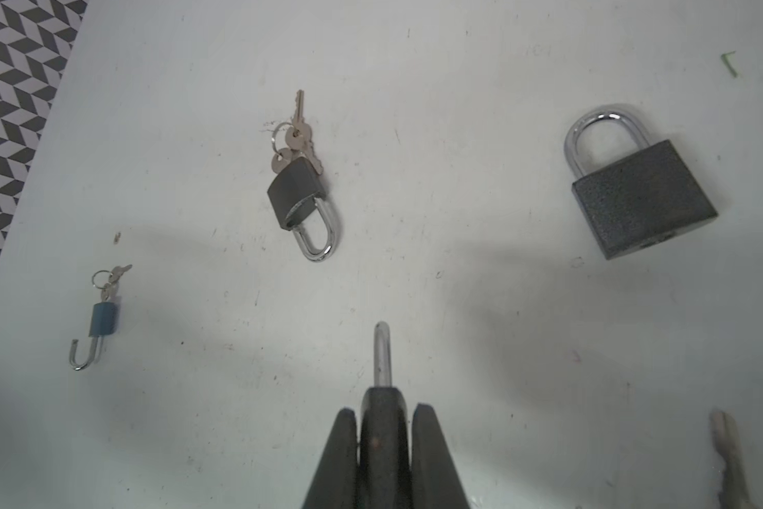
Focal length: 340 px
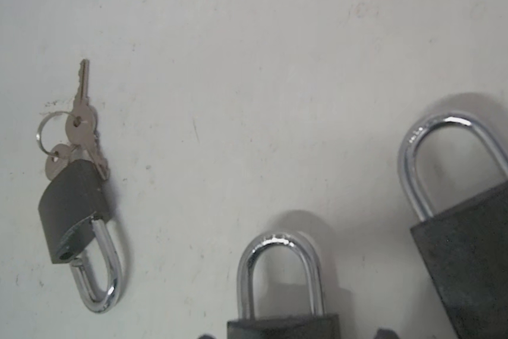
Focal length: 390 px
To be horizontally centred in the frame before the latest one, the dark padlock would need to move left.
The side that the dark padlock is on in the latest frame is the left.
